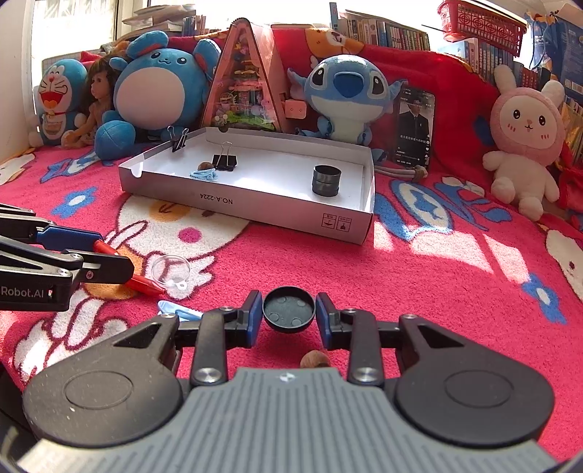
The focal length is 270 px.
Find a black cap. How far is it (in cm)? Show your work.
Position in the image: (288, 309)
Opposite edges: (288, 286), (288, 333)
Apparent size = 333 - 286 = 47 px
True size ≈ 2.8 cm
Distance from the camera = focal length · true size / apparent size = 270 · 2.8 / 47 = 16.1 cm
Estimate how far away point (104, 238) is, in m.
0.23
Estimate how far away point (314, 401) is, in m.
0.05
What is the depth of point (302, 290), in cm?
15.4
